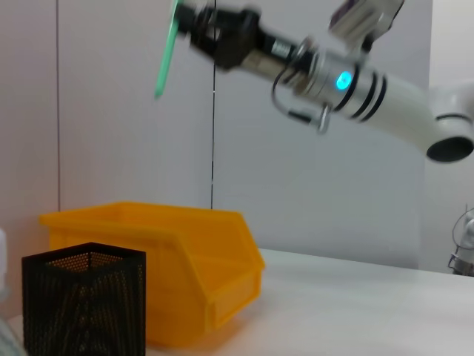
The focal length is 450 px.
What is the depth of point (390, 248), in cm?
80.2
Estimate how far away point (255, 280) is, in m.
0.514
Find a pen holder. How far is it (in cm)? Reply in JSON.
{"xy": [81, 300], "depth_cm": 33.3}
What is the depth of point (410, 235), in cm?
78.9
